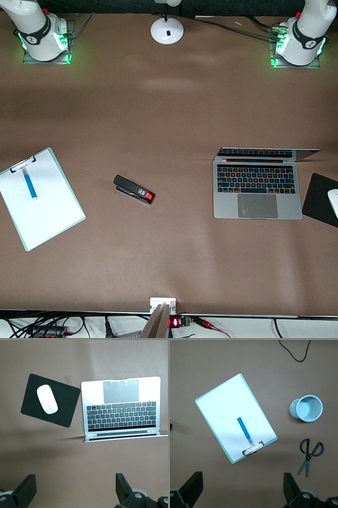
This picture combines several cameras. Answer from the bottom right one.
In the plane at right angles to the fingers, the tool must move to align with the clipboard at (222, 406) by 11.2 cm left and 9.5 cm up.
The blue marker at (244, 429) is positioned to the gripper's left.
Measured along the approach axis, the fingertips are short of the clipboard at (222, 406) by 41.7 cm.
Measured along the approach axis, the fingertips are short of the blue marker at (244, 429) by 39.6 cm.
